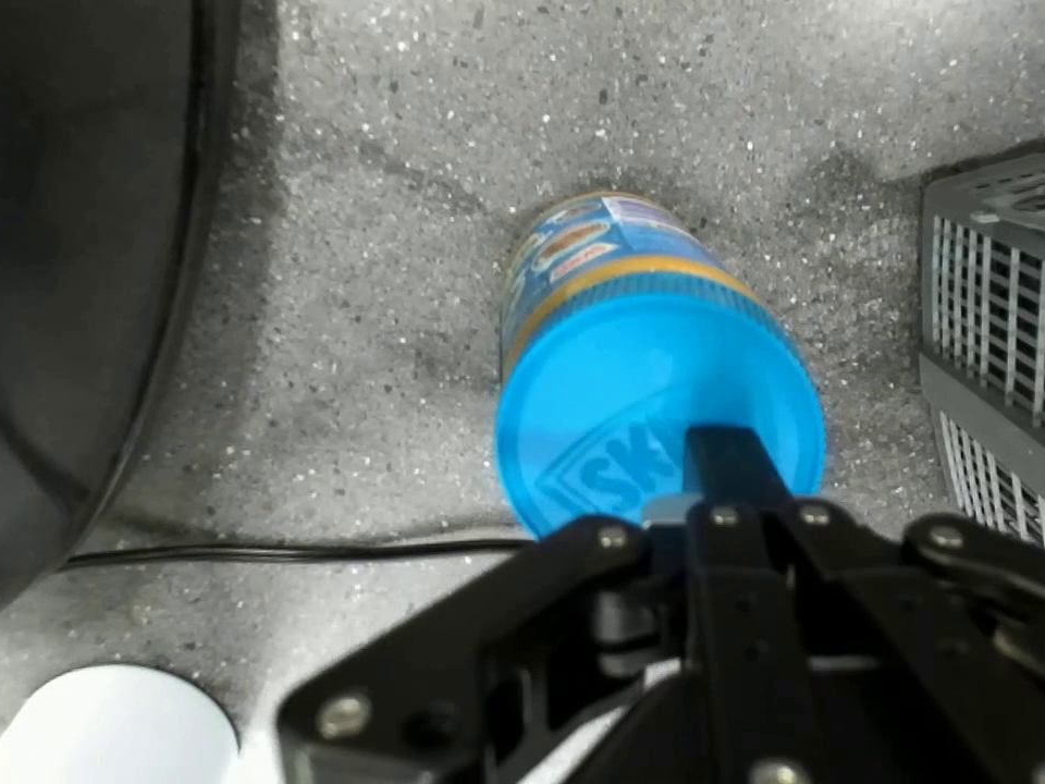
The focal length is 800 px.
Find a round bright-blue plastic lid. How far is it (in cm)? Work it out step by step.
Location: (648, 363)
Endpoints: (495, 426), (806, 373)
Span in pixels = √((806 - 495)² + (426 - 373)²) = 315 px
Actual span ≈ 6.6 cm
Distance = focal length × actual span / span in pixels = 800 × 6.6 / 315 = 16.8 cm
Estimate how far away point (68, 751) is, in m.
0.300
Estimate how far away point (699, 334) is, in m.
0.163
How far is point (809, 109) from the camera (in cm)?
27.4
